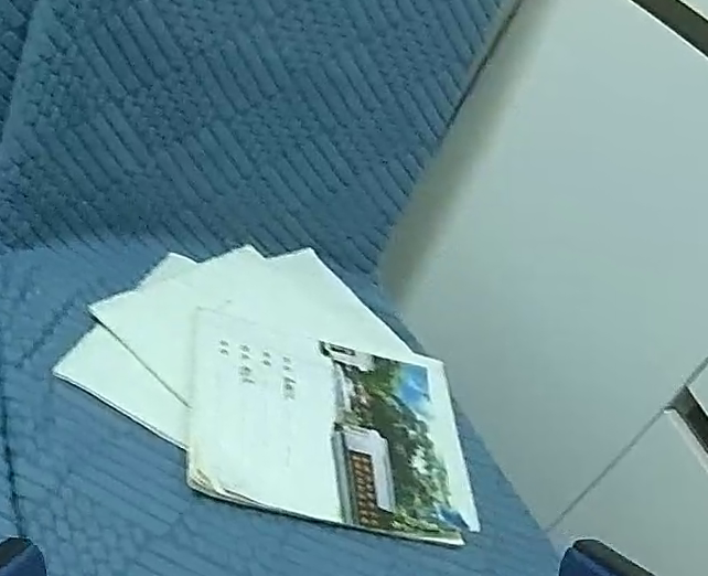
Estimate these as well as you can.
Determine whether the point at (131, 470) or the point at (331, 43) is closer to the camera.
the point at (131, 470)
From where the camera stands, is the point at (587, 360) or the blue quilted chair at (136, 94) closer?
the blue quilted chair at (136, 94)
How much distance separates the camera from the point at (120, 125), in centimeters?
roughly 58.8 cm
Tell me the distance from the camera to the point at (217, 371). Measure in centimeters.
roughly 56.6 cm
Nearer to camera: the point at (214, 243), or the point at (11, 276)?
the point at (11, 276)
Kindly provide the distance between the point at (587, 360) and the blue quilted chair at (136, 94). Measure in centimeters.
roughly 42.5 cm
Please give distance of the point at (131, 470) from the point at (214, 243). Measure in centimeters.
roughly 26.3 cm
